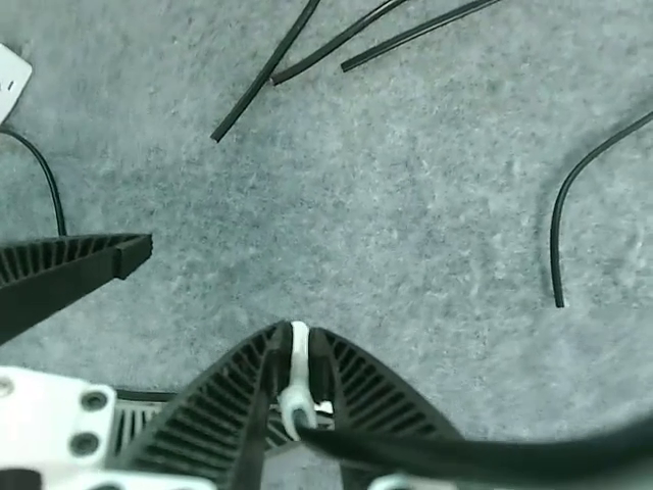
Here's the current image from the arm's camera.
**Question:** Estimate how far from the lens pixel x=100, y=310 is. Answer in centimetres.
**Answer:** ~27.0 cm

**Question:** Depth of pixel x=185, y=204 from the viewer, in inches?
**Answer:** ~10.5 in

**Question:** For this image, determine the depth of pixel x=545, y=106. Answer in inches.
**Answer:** ~8.8 in

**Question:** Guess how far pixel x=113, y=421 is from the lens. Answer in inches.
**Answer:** ~4.2 in

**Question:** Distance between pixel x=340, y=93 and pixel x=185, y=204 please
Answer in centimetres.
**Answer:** ~10.8 cm

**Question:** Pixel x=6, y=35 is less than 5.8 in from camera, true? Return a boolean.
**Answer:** false

